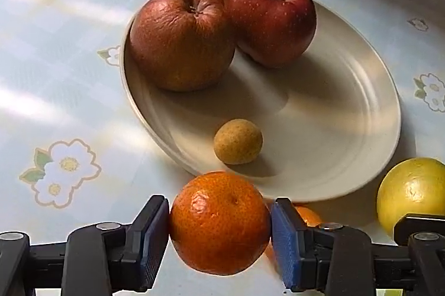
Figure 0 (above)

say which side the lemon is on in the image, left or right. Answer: right
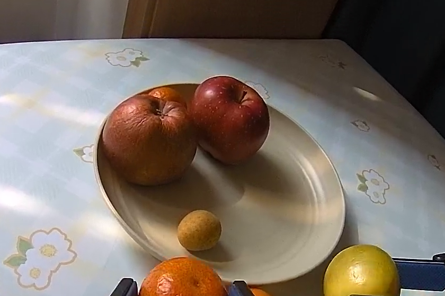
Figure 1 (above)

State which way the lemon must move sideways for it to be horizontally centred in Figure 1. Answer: left
